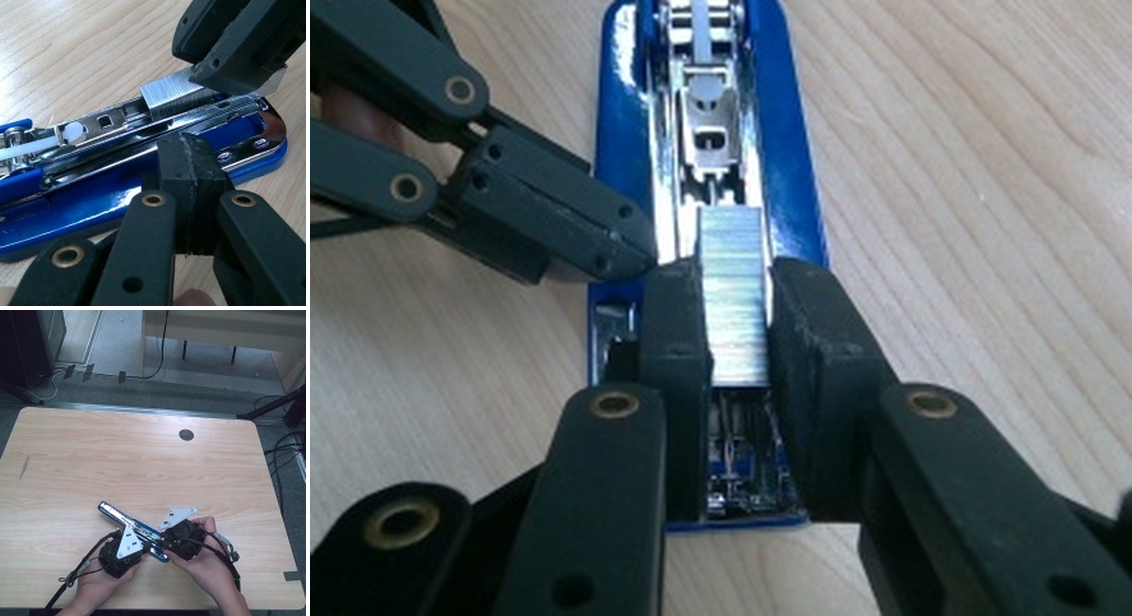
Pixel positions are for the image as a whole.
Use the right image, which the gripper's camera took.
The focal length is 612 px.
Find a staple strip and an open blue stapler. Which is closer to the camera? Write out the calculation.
Staple strip: at (734, 295), depth ≈ 9.6 cm
Open blue stapler: at (712, 155), depth ≈ 12.0 cm
Comparison: 9.6 < 12.0
Closer: staple strip
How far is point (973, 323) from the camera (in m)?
0.150
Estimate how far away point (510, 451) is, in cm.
14.1
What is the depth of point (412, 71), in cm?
10.0
